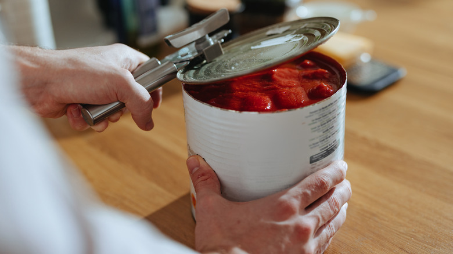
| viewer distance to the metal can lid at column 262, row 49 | 22.5 inches. |
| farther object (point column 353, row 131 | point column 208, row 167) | Point column 353, row 131. |
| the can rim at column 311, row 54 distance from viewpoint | 24.1 inches. |
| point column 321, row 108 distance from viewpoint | 20.1 inches. |
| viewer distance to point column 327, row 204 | 21.9 inches. |
